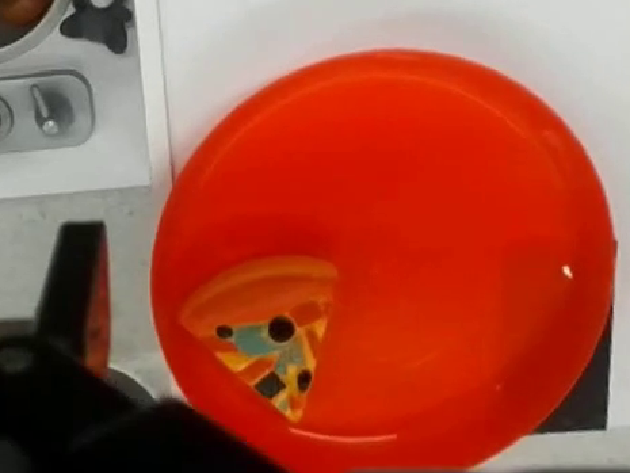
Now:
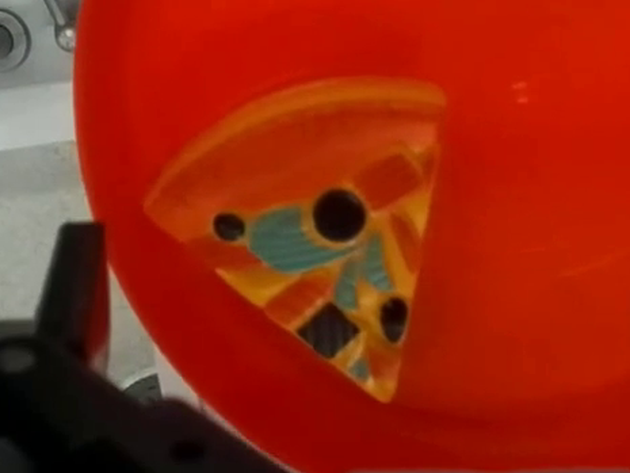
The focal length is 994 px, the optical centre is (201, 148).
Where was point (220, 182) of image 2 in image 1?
[221, 309]
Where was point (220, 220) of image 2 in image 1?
[219, 328]
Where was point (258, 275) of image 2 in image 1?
[236, 357]
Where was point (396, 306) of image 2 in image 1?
[305, 374]
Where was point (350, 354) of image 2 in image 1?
[280, 397]
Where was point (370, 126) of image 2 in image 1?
[300, 285]
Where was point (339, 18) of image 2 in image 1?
[287, 226]
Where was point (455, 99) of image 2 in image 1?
[343, 270]
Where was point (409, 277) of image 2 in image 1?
[313, 360]
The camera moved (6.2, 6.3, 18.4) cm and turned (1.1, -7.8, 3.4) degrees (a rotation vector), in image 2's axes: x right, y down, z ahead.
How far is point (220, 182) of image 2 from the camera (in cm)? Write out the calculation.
In image 1: (221, 309)
Lens distortion: small
With the camera's turn undone = (221, 309) rotated by (-1.1, 7.8, -3.4) degrees = (368, 325)
Shift in x = 368 - 220 = 148 px
Pixels from centre = 368 - 201 = 167 px
Depth = (focal length * move right - pixels from centre * move ahead) / shift = (994 * 6.2 - 167 * 18.4) / 148 = (6162.8 - 3072.8) / 148 = 3090 / 148 = 20.9 cm
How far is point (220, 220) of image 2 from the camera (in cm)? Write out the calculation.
In image 1: (219, 328)
Lens distortion: small
With the camera's turn undone = (219, 328) rotated by (-1.1, 7.8, -3.4) degrees = (367, 345)
Shift in x = 367 - 220 = 147 px
Pixels from centre = 367 - 201 = 166 px
Depth = (focal length * move right - pixels from centre * move ahead) / shift = (994 * 6.2 - 166 * 18.4) / 147 = (6162.8 - 3054.4) / 147 = 3108.4 / 147 = 21.1 cm
